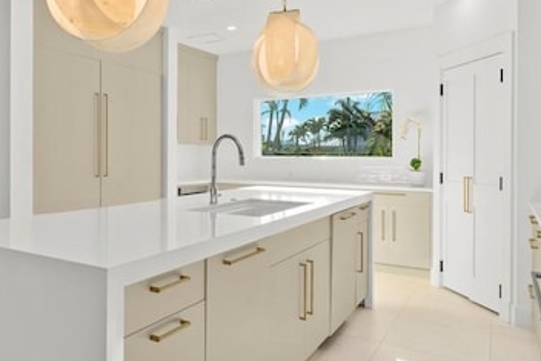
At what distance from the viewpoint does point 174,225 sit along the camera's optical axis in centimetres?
178

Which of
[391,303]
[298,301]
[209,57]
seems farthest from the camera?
[209,57]

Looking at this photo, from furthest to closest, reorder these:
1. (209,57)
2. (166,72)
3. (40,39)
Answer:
(209,57) → (166,72) → (40,39)

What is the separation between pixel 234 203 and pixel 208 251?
1164mm

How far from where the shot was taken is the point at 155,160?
15.5ft

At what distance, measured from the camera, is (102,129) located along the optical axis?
13.0ft

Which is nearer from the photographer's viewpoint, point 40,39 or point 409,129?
point 40,39

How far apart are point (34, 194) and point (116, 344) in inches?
104

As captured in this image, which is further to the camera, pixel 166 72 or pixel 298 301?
pixel 166 72

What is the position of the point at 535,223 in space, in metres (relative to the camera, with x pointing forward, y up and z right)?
(2.98, -0.24, 1.49)

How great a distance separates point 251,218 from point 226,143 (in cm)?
458

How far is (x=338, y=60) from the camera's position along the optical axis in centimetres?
590

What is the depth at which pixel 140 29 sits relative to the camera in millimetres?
1795

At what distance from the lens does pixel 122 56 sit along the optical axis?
4151 millimetres

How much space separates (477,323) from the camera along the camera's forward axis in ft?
11.9

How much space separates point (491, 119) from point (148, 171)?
3055 mm

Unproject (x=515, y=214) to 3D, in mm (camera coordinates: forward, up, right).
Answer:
(3679, -232, 1715)

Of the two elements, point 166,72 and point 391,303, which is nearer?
point 391,303

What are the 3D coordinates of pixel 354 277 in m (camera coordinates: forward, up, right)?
(3.44, -0.68, 0.56)

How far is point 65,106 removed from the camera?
11.7 ft

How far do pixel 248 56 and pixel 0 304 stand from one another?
18.3 feet

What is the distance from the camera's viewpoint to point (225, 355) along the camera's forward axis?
1.72 meters

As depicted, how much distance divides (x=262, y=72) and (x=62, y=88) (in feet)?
5.62
